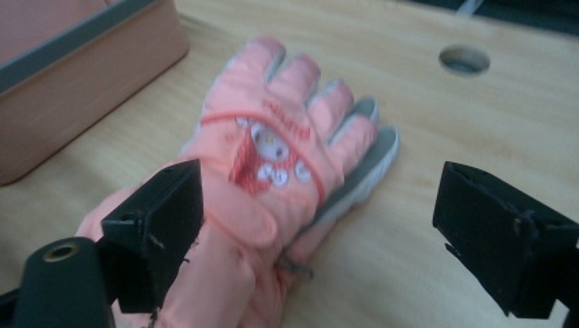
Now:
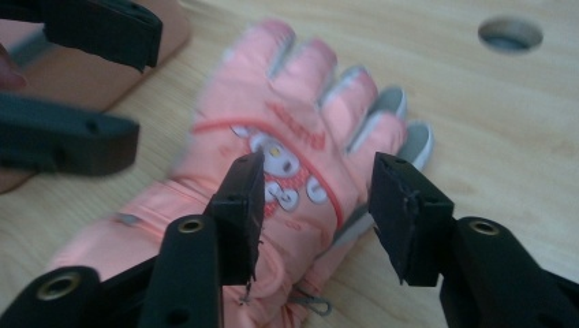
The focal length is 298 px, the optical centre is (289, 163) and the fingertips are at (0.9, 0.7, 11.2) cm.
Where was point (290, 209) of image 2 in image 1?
[281, 186]
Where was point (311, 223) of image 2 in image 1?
[298, 197]
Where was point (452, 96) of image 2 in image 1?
[417, 108]
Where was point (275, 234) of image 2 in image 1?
[270, 203]
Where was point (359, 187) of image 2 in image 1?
[337, 172]
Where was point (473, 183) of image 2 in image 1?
[433, 179]
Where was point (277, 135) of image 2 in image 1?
[272, 127]
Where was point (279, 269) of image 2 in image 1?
[273, 229]
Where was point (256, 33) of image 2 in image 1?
[254, 46]
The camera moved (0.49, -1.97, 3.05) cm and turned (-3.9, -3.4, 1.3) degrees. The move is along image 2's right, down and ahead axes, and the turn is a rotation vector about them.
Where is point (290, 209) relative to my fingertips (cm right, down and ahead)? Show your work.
Same point in image 1: (281, 186)
Lens distortion: small
Without the rotation = (281, 186) rotated by (3.9, 3.4, -1.3) degrees = (299, 166)
Shift in y = 166 - 209 = -43 px
Pixels from centre = 166 - 163 = 3 px
Depth = (focal length · move down - pixels from centre · move ahead) / shift = (298 · (-1.97) - 3 · 3.05) / (-43) = (-587.06 - 9.15) / (-43) = -596.21 / (-43) = 13.9 cm
Right of the camera = (x - centre x) · depth / focal length = (290 - 289) · 13.9 / 298 = 0.0 cm
Down from the camera = (y - centre y) · depth / focal length = (209 - 163) · 13.9 / 298 = 2.1 cm
From the fingertips = (right, down, depth) - fingertips = (0.0, 2.1, 13.9) - (0.9, 0.7, 11.2) = (-0.9, 1.4, 2.7) cm
Would the fingertips close on that exact spot? no
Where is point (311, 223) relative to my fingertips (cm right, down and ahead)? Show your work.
Same point in image 1: (298, 197)
Lens distortion: small
Without the rotation = (298, 197) rotated by (3.9, 3.4, -1.3) degrees = (316, 176)
Shift in y = 176 - 223 = -47 px
Pixels from centre = 176 - 163 = 13 px
Depth = (focal length · move down - pixels from centre · move ahead) / shift = (298 · (-1.97) - 13 · 3.05) / (-47) = (-587.06 - 39.65) / (-47) = -626.71 / (-47) = 13.3 cm
Right of the camera = (x - centre x) · depth / focal length = (311 - 289) · 13.3 / 298 = 1.0 cm
Down from the camera = (y - centre y) · depth / focal length = (223 - 163) · 13.3 / 298 = 2.7 cm
From the fingertips = (right, down, depth) - fingertips = (1.0, 2.7, 13.3) - (0.9, 0.7, 11.2) = (0.1, 2.0, 2.1) cm
Would the fingertips close on that exact spot? no
